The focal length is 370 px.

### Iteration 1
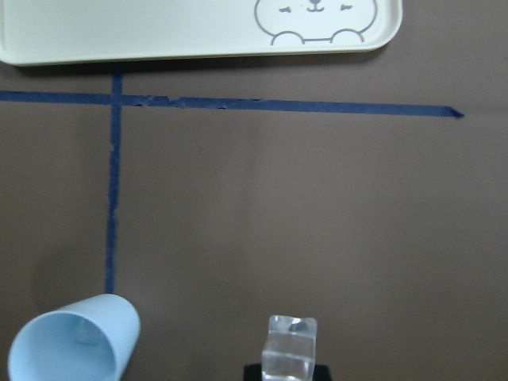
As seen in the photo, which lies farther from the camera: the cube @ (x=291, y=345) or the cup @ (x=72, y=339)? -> The cup
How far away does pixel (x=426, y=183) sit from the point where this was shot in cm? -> Approximately 33.7cm
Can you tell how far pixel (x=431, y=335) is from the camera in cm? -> Approximately 33.7cm

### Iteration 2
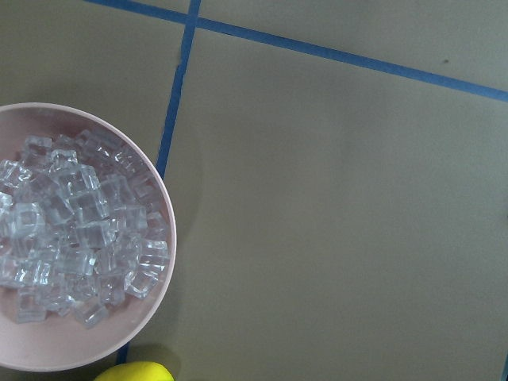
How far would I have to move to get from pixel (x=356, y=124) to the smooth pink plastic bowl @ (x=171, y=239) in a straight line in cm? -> Approximately 21.9cm
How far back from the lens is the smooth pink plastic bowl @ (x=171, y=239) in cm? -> Approximately 28.7cm
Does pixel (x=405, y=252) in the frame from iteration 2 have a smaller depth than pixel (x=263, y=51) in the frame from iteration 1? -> No
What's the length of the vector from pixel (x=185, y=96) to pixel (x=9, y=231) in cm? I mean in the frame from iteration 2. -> Approximately 19.6cm
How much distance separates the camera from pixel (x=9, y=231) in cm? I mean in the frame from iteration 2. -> Approximately 30.5cm
